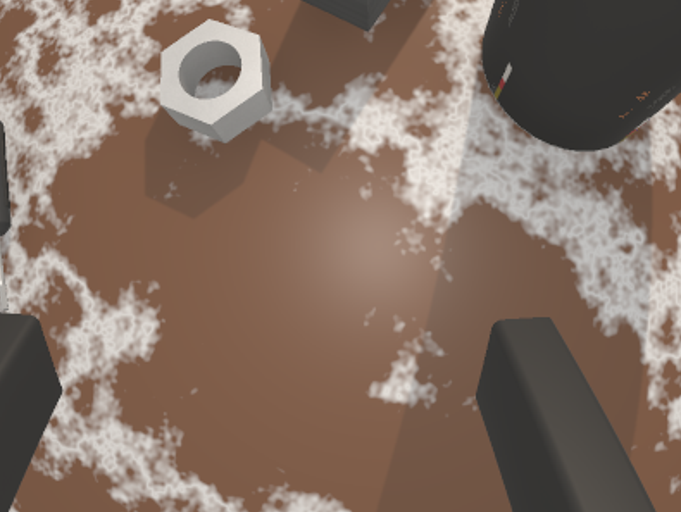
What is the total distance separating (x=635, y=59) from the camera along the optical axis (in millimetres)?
121

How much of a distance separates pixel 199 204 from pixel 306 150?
0.04 meters

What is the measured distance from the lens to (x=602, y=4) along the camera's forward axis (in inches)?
4.32

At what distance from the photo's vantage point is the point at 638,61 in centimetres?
12.1

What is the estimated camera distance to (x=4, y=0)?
0.22m

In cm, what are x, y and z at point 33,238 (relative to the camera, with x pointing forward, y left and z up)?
(20.4, 12.7, 0.5)

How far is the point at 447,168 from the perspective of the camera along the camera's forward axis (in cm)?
19.7

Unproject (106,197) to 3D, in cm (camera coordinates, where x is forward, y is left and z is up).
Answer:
(20.4, 9.3, 2.2)

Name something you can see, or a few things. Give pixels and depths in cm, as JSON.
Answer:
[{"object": "nut", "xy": [204, 59], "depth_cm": 19.9}]

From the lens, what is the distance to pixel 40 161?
0.684 ft

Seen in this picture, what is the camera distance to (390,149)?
200 millimetres

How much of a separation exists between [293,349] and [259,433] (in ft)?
0.11

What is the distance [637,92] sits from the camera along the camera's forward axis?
0.14 m
